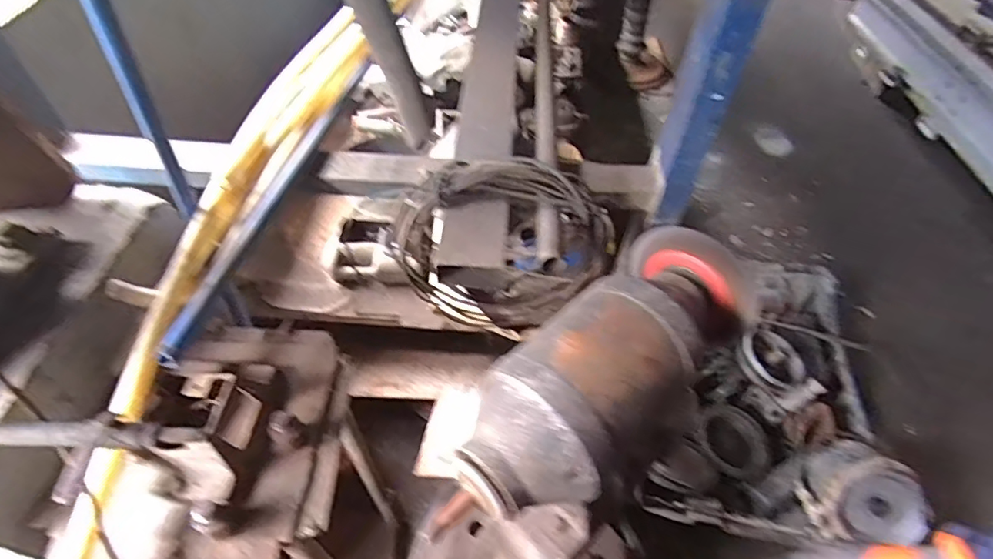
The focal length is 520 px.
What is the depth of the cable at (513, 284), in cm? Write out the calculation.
Endpoints: (421, 298), (573, 176)
Actual size ≈ 34.1 cm
Size in the image = √((573 - 421)² + (298 - 176)²) = 195 px
Distance = focal length × actual size / size in the image = 520 × 34.1 / 195 = 90.9 cm
